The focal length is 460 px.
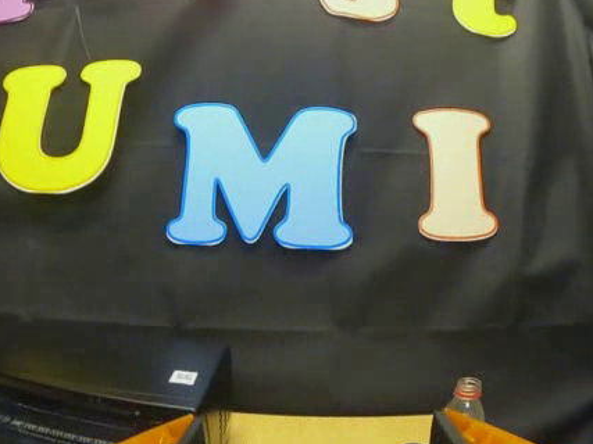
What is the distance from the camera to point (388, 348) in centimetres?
77.2

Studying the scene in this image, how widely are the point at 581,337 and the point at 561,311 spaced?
87 millimetres

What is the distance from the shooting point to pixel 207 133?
0.81m

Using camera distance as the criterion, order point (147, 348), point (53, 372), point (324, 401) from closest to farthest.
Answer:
point (53, 372)
point (147, 348)
point (324, 401)

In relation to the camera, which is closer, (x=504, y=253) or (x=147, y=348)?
(x=147, y=348)

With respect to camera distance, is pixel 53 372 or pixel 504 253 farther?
pixel 504 253

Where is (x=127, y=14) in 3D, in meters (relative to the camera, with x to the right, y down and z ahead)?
(-0.373, -0.517, 0.833)

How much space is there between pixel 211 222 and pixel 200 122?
0.708 feet

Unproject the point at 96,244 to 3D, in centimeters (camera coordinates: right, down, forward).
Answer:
(-38.0, 4.7, 78.9)

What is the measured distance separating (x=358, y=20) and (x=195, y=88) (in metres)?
0.38

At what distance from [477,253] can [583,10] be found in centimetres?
80.6

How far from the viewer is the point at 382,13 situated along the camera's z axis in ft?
2.85

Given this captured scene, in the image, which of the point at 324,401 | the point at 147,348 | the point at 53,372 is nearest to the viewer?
the point at 53,372

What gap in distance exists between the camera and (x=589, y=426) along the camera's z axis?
718 mm

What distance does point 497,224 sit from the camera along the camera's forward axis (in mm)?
805

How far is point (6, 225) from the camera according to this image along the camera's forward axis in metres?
0.78

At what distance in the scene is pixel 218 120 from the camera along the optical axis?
2.666 ft

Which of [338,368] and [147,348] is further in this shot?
[338,368]

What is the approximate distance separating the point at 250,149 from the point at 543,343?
0.72 meters

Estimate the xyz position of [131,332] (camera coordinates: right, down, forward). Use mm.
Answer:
(-309, 231, 770)

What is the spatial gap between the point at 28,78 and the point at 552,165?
45.22 inches

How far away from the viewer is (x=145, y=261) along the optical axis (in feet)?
2.58

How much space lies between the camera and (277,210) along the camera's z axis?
804 mm
